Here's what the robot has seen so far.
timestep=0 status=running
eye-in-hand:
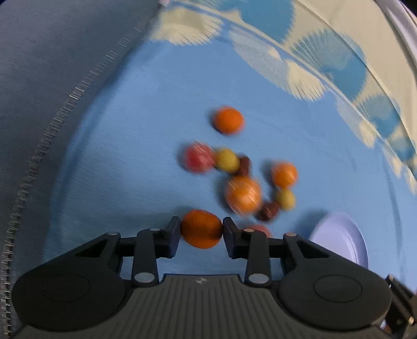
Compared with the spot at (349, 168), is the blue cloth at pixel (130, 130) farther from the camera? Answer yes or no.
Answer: no
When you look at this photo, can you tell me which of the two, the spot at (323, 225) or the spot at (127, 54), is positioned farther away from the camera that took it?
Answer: Probably the spot at (127, 54).
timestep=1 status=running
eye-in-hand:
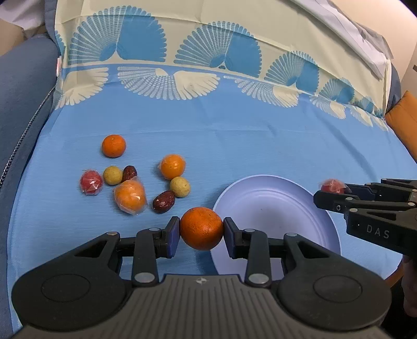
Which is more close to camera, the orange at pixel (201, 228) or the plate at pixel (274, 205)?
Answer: Looks like the orange.
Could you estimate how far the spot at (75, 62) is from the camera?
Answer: It's about 0.348 m away.
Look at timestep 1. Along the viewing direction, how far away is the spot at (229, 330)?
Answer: Maybe 0.038 m.
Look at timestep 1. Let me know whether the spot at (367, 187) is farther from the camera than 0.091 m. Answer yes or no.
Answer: yes
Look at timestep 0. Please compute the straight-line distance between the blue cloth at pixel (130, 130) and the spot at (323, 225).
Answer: It's about 0.266 m.
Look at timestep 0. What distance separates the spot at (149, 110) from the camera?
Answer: Approximately 0.219 m.
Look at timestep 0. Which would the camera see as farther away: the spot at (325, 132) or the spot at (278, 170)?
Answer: the spot at (325, 132)
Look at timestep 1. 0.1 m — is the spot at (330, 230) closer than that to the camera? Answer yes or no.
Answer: no
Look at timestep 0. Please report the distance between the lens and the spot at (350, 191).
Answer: Its depth is about 0.299 m.
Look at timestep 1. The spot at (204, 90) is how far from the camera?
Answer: The depth is 0.449 m.
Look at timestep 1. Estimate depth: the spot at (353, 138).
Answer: I'd say 0.499 m.
